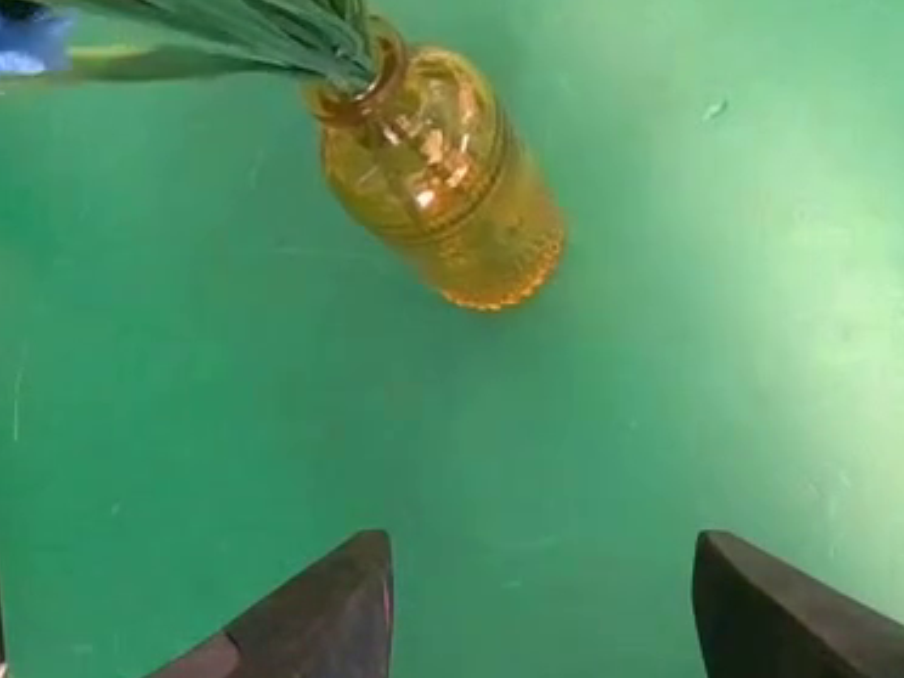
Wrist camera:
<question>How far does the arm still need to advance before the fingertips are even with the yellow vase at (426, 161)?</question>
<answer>about 144 mm</answer>
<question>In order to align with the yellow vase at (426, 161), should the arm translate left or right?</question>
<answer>left</answer>
